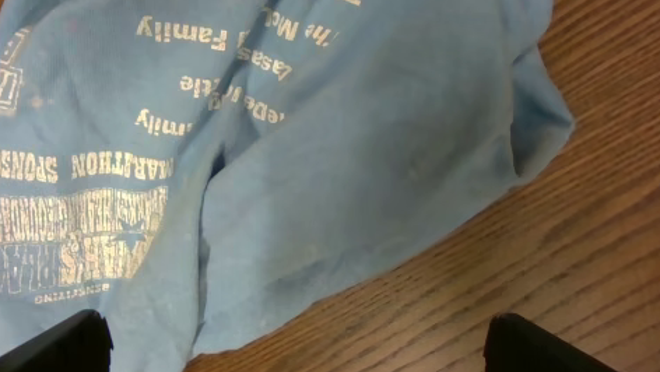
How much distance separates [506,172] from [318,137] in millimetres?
83

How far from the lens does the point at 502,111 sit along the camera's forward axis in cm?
19.2

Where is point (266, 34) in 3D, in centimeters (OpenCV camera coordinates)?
(-3.0, -7.0, 20.5)

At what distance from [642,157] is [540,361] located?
0.163m

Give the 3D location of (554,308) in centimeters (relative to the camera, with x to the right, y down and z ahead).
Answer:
(10.4, 5.7, 22.0)

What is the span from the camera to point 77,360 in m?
0.080

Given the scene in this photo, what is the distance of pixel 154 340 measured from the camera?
0.767 ft

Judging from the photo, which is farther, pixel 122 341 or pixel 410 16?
pixel 122 341

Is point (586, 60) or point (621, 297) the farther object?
point (621, 297)

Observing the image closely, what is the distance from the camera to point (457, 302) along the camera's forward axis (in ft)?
0.738

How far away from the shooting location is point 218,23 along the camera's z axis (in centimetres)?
20.5

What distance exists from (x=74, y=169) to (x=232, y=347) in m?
0.123

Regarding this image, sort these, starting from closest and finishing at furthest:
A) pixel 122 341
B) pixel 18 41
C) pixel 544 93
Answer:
pixel 544 93 → pixel 18 41 → pixel 122 341

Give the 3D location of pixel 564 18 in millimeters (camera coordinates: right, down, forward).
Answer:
(97, -69, 192)

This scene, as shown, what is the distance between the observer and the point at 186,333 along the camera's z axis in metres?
0.231

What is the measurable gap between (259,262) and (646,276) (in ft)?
0.576

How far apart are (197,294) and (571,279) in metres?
0.178

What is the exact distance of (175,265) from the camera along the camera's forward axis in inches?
8.82

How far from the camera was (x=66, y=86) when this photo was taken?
8.29 inches

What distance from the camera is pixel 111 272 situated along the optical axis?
0.237 metres

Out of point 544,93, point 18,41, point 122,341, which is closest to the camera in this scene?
point 544,93

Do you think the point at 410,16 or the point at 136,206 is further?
the point at 136,206

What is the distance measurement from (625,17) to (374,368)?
19.5 cm
